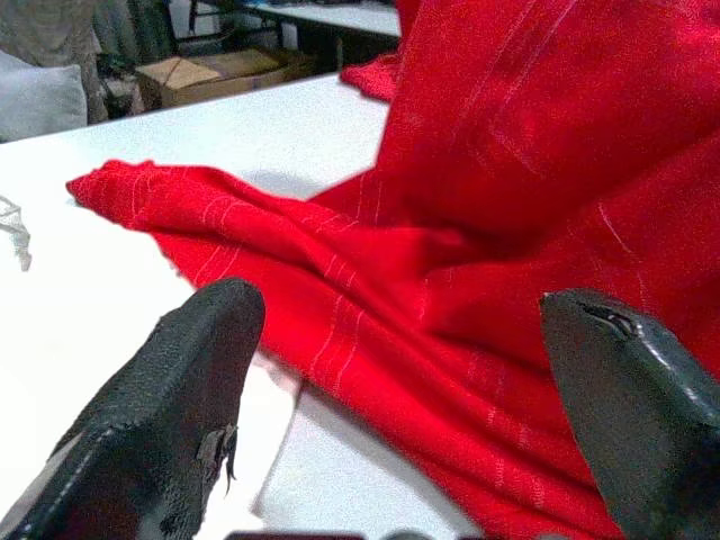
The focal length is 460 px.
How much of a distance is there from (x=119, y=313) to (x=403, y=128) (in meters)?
0.202

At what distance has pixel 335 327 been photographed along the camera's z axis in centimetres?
24.9

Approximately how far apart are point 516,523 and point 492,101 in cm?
18.8

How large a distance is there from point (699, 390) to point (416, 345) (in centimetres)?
17.4

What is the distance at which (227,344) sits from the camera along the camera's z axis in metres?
0.081

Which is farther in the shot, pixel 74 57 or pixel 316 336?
pixel 74 57

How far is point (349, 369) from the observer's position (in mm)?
233

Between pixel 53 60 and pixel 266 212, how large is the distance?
1.044m

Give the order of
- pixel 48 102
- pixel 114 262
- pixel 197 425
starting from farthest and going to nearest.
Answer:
pixel 48 102
pixel 114 262
pixel 197 425

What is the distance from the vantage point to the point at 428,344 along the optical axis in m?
0.233

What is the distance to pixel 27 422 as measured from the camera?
0.218m

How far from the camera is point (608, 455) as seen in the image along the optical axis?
0.255 feet

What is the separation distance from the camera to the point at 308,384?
253 millimetres

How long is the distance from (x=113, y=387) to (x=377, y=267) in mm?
202

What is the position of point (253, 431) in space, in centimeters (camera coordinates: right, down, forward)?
(-5.4, 7.9, 22.8)

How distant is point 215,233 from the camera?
0.302m

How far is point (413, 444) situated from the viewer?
0.694 ft

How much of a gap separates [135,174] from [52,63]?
91.6 cm

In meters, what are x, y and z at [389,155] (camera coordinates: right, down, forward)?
(0.017, -0.071, 0.275)

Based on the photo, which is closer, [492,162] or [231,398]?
[231,398]

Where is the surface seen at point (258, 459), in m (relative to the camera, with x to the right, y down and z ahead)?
(-0.049, 0.089, 0.216)

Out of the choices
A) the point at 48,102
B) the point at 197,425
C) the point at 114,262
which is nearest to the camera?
the point at 197,425
